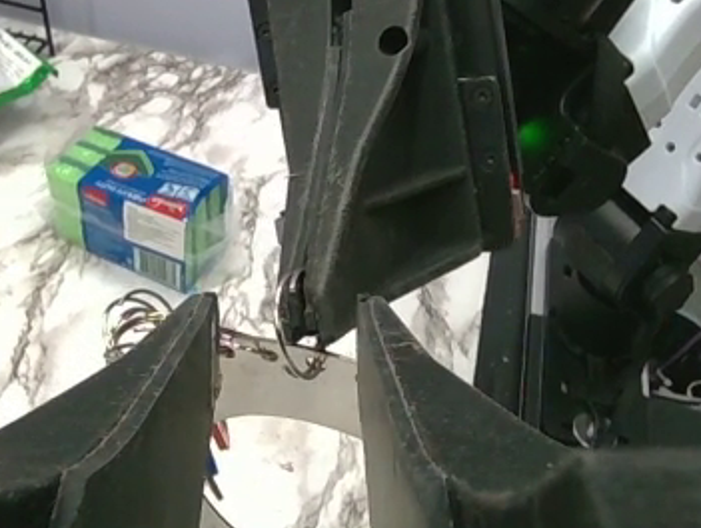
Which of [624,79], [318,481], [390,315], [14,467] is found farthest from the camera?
[318,481]

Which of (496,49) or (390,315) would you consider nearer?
(390,315)

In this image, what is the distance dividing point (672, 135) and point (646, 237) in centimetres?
6.2

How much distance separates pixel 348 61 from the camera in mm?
201

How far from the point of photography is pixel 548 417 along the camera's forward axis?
54.8 centimetres

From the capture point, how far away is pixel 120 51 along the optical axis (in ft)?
2.599

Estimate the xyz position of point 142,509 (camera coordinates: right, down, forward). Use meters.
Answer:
(-0.023, 0.026, 0.085)

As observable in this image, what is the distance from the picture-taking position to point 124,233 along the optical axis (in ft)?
1.855

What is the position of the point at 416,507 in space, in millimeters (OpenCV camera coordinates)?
(5, 19, 64)

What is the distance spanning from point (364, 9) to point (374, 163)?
44mm

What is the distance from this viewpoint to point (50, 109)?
0.714 metres

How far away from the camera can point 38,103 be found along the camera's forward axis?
0.719 metres

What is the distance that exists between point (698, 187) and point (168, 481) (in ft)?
1.411

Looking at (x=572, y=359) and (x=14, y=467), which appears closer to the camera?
(x=14, y=467)

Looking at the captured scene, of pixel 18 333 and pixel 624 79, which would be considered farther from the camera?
pixel 18 333

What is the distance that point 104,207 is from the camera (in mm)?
556

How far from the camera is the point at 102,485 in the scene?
70 millimetres

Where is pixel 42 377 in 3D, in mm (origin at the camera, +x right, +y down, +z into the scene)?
(-207, 76, 522)

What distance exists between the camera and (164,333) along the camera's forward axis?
12.1 centimetres

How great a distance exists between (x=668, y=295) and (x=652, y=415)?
107 millimetres

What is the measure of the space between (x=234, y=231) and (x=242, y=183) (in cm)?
5.9

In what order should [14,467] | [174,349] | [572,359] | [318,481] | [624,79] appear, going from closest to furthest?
1. [14,467]
2. [174,349]
3. [624,79]
4. [318,481]
5. [572,359]

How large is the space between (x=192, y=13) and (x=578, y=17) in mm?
605
